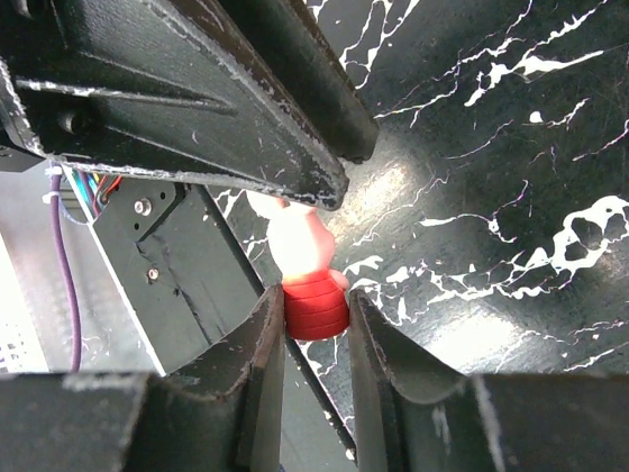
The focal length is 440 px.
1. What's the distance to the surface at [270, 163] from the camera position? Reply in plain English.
From the lens, the surface at [270, 163] is about 11.4 centimetres away.
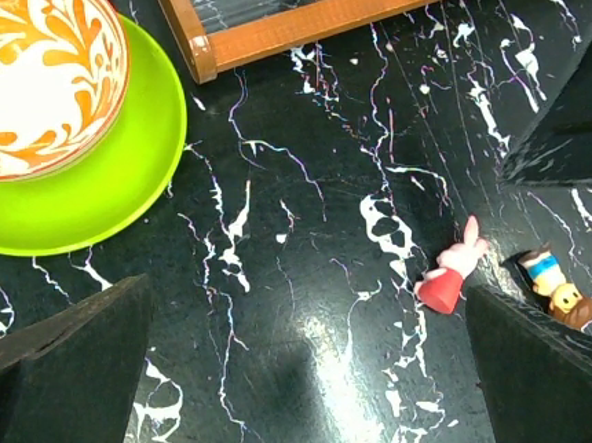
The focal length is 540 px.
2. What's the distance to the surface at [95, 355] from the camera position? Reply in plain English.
From the lens, the surface at [95, 355] is about 11.0 centimetres away.
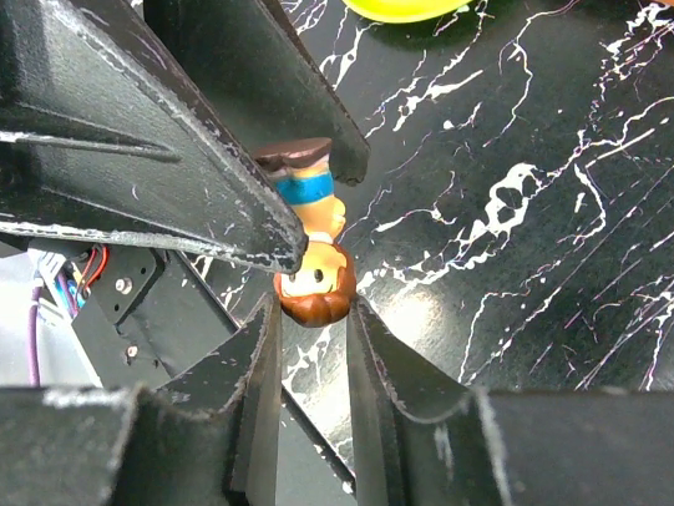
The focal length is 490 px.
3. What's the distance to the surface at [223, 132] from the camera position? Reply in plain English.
From the lens, the surface at [223, 132] is about 9.9 centimetres away.
